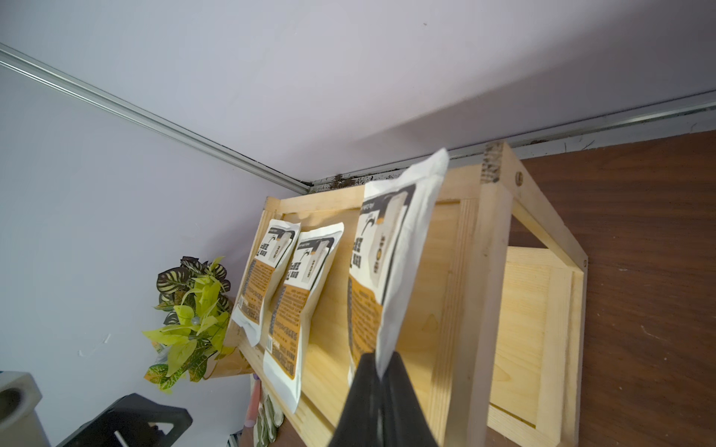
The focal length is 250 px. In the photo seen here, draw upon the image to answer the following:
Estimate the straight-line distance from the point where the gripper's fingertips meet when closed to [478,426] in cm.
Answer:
4.8

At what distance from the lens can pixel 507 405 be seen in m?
0.253

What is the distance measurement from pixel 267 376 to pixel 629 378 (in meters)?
0.306

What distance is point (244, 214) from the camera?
76.6cm

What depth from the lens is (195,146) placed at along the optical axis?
0.672 m

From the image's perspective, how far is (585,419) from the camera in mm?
225

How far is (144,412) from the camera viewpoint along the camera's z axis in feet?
0.778

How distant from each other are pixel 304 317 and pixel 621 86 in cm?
34.2

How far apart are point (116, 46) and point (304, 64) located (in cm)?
31.6

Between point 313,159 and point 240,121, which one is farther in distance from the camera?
point 313,159

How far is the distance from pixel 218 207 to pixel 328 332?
0.678 meters

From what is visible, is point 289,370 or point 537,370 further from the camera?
point 537,370

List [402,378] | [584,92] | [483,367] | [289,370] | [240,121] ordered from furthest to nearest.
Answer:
[240,121] → [584,92] → [289,370] → [483,367] → [402,378]

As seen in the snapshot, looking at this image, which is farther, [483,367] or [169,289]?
[169,289]

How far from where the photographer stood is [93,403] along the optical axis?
0.568 meters

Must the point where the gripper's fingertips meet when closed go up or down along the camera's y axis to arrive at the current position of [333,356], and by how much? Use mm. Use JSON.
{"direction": "down", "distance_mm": 37}

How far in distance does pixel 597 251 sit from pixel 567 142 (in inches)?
5.01

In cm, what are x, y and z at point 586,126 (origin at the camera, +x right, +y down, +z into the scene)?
(24.8, -10.6, 28.5)

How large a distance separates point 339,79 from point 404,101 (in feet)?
0.288

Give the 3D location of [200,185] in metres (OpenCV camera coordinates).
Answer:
(-0.463, -0.104, 0.692)

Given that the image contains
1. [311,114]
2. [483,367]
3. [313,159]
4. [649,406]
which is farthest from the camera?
[313,159]

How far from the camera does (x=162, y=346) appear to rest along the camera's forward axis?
0.454m

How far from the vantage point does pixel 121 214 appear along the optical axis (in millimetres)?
598

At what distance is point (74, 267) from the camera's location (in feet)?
1.823

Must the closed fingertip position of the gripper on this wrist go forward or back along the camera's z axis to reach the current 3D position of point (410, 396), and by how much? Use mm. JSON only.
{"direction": "back", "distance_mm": 29}

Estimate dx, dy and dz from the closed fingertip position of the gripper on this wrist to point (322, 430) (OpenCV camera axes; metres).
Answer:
(-0.030, 0.075, 0.070)

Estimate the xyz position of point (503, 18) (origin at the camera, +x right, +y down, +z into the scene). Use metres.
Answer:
(0.112, -0.159, 0.206)
